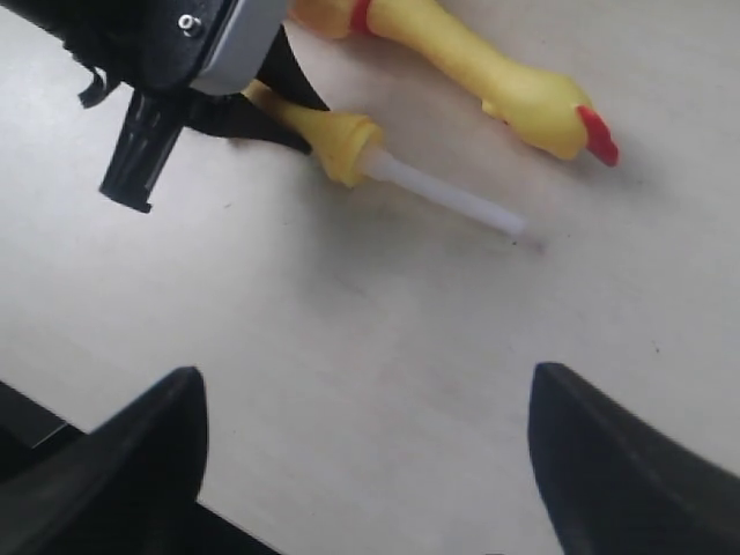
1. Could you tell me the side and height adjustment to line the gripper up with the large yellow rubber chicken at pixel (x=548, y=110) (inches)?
right 3.6, up 1.6
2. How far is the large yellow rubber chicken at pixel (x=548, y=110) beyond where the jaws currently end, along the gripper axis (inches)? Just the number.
7.4
